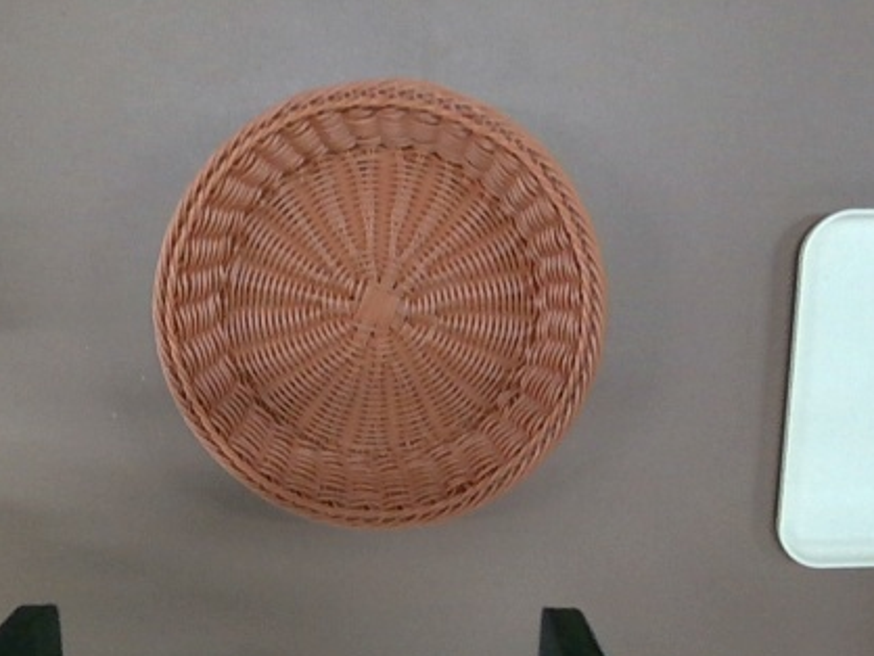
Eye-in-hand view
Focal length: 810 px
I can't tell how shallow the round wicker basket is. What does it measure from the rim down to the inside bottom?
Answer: roughly 46 mm
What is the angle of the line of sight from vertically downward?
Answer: roughly 9 degrees
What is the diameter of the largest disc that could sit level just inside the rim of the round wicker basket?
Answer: roughly 273 mm
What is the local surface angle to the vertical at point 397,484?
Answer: roughly 41 degrees
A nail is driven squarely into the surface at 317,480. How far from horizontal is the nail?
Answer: roughly 38 degrees
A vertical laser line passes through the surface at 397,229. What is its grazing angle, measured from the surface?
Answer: roughly 90 degrees
